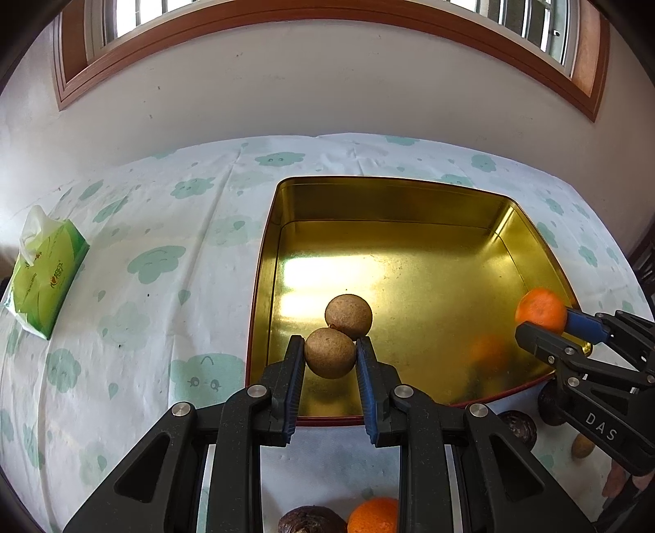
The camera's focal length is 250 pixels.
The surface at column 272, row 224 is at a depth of 0.180 m.
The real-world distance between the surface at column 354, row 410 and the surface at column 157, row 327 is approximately 0.156 m.
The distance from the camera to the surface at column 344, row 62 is 0.351 m.
